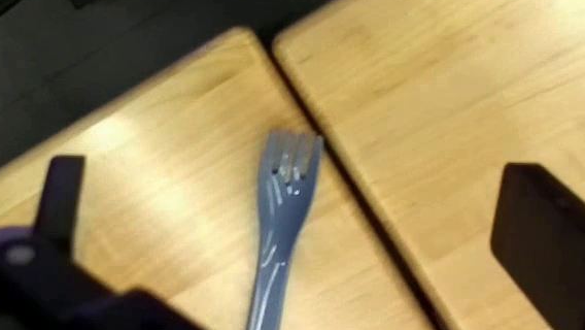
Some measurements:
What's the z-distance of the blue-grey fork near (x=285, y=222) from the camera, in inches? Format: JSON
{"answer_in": 14.1}
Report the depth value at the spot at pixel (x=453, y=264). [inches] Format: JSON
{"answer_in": 14.7}
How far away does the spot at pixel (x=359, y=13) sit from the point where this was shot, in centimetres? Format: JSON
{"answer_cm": 35.5}
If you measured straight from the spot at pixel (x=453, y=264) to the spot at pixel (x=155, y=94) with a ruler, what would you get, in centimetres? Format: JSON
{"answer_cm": 16.1}
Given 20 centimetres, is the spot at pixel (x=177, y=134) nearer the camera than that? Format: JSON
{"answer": false}
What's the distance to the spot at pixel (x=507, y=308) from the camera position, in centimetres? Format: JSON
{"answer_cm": 37.7}
